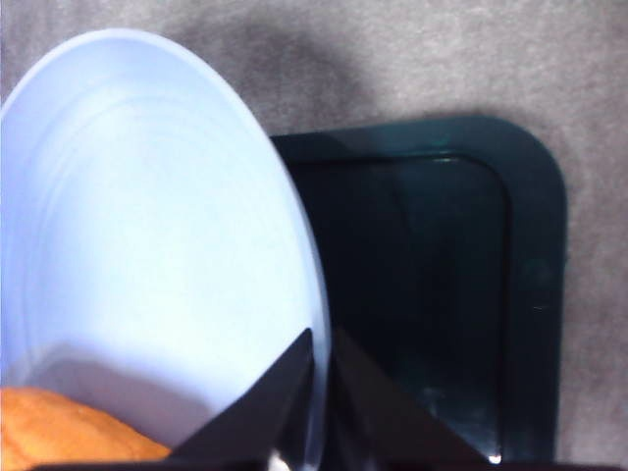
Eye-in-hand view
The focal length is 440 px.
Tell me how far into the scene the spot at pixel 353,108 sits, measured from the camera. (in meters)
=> Around 0.146 m.
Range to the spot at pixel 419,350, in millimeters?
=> Around 129 mm.
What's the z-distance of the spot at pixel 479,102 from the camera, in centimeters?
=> Around 12.7 cm.
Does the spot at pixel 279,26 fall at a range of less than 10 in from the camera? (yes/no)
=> Yes.
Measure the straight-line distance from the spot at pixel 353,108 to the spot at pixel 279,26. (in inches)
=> Around 1.8 in.
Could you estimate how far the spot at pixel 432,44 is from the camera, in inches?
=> Around 5.3 in.
